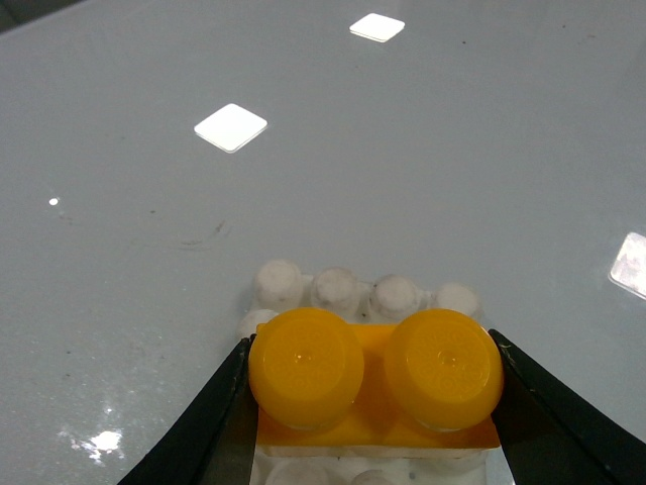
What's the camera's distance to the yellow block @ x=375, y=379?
About 95 millimetres from the camera.
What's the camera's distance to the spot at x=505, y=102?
About 369 millimetres from the camera.
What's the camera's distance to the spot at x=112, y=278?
About 255 millimetres from the camera.
